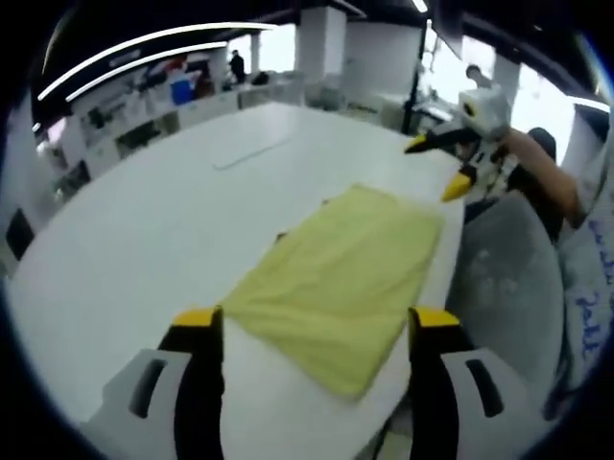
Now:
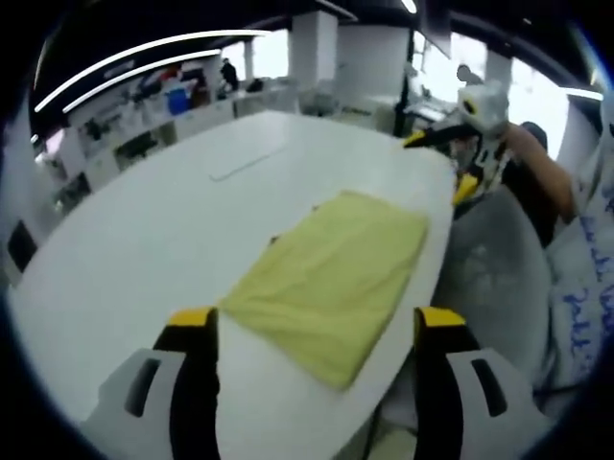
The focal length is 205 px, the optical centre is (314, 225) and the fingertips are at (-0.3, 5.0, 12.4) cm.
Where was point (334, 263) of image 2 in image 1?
[346, 262]
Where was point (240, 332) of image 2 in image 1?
[244, 336]
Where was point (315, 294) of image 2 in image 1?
[324, 296]
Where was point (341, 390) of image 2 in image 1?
[353, 401]
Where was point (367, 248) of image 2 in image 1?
[381, 247]
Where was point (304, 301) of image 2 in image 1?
[313, 304]
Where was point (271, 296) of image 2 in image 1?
[275, 298]
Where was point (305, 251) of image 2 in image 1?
[315, 249]
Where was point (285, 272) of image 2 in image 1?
[292, 271]
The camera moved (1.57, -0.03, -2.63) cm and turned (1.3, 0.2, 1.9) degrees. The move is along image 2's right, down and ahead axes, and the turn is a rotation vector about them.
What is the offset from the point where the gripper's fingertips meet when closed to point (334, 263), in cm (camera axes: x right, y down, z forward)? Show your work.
In image 1: (346, 262)
Lens distortion: small
Without the rotation = (346, 262) rotated by (-1.3, -0.2, -1.9) degrees = (347, 266)
Parallax in x = 347 − 334 = 13 px
Pixels from centre = 347 − 314 = 33 px
Depth = (focal length × move right − pixels from centre × move ahead) / parallax = (205 × 1.57 − 33 × (-2.63)) / 13 = (321.85 − (-86.79)) / 13 = 408.64 / 13 = 31.4 cm
Right of the camera = (x − centre x) × depth / focal length = (334 − 314) × 31.4 / 205 = 3.1 cm
Down from the camera = (y − centre y) × depth / focal length = (263 − 225) × 31.4 / 205 = 5.8 cm
From the fingertips = (right, down, depth) − fingertips = (3.1, 5.8, 31.4) − (-0.3, 5.0, 12.4) = (3.4, 0.8, 19.0) cm
Between the fingers? no
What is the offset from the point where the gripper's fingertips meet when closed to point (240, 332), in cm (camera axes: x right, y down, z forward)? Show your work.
In image 1: (244, 336)
Lens distortion: significant, but it mostly cancels in the depth
Without the rotation = (244, 336) rotated by (-1.3, -0.2, -1.9) degrees = (246, 345)
Parallax in y = 345 − 332 = 13 px
Pixels from centre = 345 − 225 = 120 px
Depth = (focal length × move down − pixels from centre × move ahead) / parallax = (205 × (-0.03) − 120 × (-2.63)) / 13 = (-6.15 − (-315.6)) / 13 = 309.45 / 13 = 23.8 cm
Right of the camera ≈ -10.0 cm
Down from the camera ≈ 14.5 cm
From the fingertips = (right, down, depth) − fingertips = (-10.0, 14.5, 23.8) − (-0.3, 5.0, 12.4) = (-9.7, 9.5, 11.4) cm
Between the fingers? no
